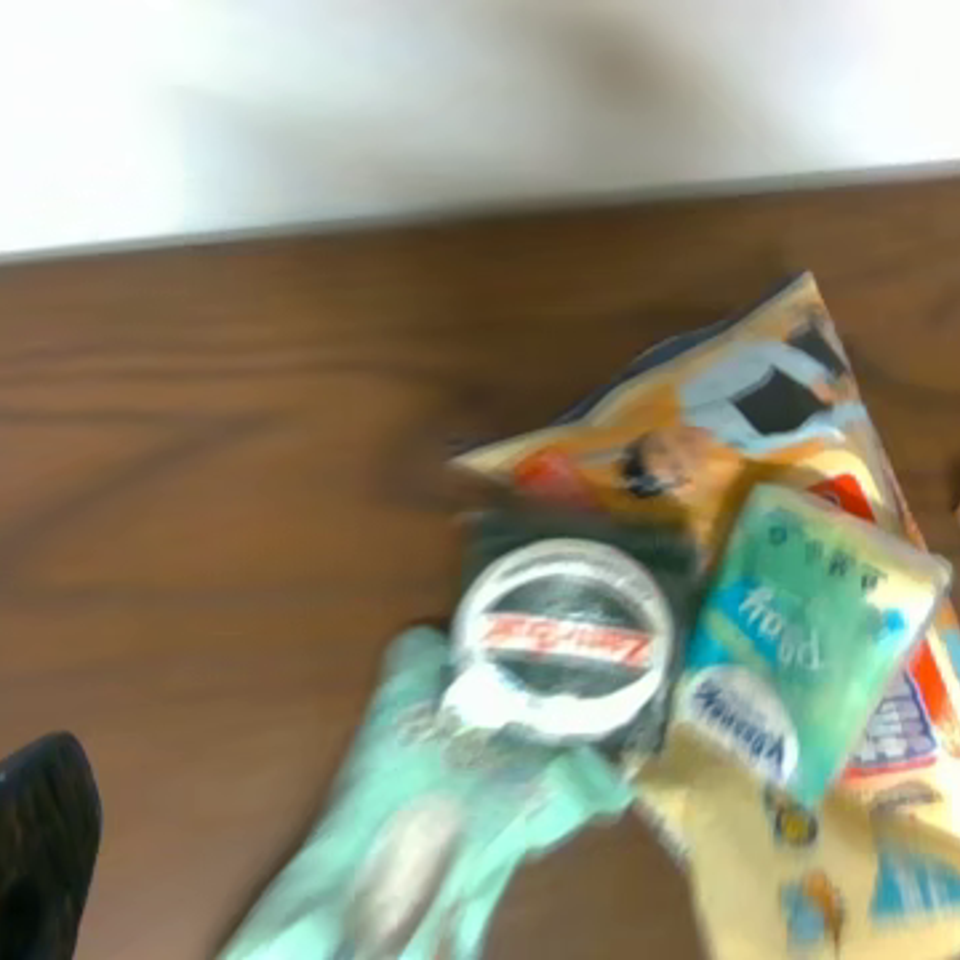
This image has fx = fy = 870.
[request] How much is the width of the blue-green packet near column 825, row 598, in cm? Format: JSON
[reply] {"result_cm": 4.8}
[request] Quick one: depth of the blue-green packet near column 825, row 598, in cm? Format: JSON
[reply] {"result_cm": 21.3}
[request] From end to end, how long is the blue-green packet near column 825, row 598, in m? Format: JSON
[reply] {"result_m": 0.072}
